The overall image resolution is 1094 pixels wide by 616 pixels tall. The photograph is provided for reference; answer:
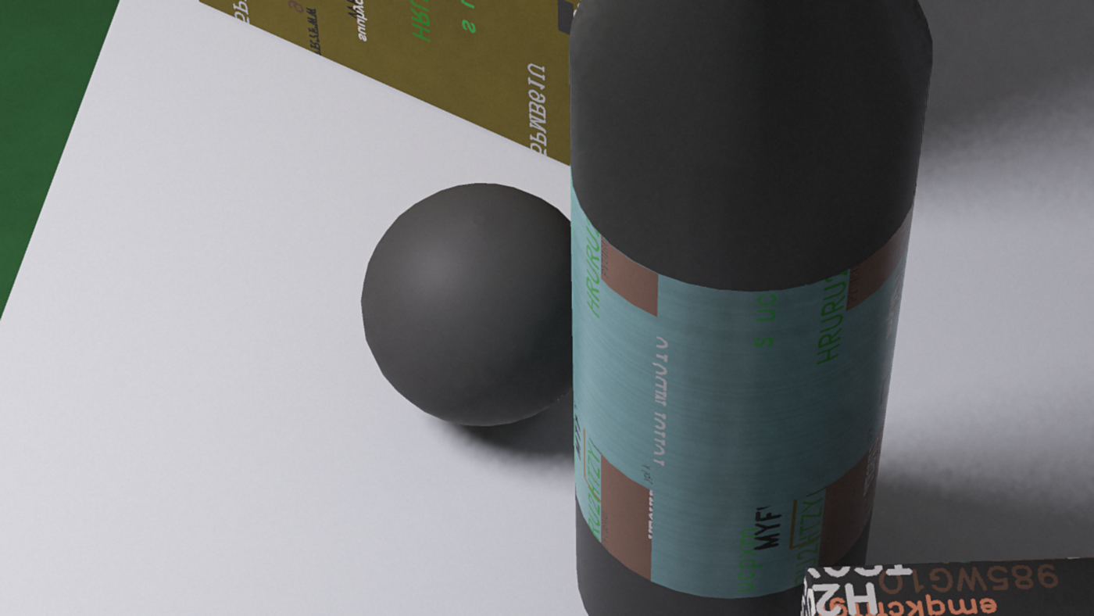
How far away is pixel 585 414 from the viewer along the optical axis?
57.3 cm

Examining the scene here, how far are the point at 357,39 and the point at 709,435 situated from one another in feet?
0.879

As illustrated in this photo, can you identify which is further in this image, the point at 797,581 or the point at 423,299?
the point at 423,299

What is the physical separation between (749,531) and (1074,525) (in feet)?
0.411

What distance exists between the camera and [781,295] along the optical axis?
19.98 inches

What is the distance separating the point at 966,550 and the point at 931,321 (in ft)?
0.270

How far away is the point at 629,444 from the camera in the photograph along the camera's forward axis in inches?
21.99

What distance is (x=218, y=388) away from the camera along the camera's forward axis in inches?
27.09

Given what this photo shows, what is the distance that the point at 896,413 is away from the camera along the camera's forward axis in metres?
0.678

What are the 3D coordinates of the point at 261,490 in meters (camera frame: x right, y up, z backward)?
(-0.078, -0.050, -0.663)

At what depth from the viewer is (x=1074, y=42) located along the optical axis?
2.563 feet

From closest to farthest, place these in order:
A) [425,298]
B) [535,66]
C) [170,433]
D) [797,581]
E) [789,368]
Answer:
[789,368] < [797,581] < [425,298] < [170,433] < [535,66]

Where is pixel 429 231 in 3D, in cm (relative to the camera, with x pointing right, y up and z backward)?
(-3.1, 2.0, -63.9)

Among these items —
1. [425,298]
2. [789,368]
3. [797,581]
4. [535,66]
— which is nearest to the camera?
[789,368]

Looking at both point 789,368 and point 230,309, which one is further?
point 230,309

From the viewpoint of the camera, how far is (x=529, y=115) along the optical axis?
0.740 meters

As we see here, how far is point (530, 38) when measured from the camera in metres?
0.717

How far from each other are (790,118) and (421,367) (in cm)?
19.0

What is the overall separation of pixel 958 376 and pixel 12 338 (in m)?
0.273

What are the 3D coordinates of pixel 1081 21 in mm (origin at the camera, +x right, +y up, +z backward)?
(175, 93, -788)

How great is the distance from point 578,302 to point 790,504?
0.070 m

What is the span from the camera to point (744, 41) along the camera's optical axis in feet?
1.539
